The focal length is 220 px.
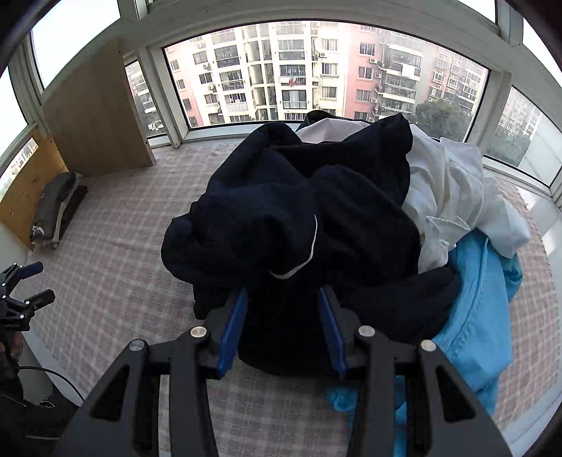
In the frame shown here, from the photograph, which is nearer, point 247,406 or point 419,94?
point 247,406

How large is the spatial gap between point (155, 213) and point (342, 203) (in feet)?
1.307

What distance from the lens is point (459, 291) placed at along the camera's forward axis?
0.507 ft

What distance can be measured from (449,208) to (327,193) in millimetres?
165

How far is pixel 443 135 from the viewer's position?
1.392 ft

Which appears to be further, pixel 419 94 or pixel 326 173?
pixel 419 94

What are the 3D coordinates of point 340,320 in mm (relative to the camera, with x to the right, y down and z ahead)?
(23, 34, 77)

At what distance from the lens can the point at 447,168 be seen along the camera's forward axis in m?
0.191

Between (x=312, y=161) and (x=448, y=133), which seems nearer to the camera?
(x=312, y=161)

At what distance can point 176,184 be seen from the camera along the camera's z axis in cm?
44.3

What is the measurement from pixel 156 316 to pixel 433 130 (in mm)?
748

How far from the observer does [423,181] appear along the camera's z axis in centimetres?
19.7

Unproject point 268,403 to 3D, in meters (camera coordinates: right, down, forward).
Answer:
(-0.015, 0.206, 0.202)

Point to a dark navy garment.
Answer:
(298, 211)

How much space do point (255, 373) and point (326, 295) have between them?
7.87 inches

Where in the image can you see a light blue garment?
(481, 299)

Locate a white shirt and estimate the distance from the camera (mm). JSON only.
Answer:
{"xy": [456, 190], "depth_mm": 187}

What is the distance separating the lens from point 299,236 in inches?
5.25

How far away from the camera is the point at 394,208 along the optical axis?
0.465 ft

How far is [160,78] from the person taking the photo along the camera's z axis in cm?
36.5
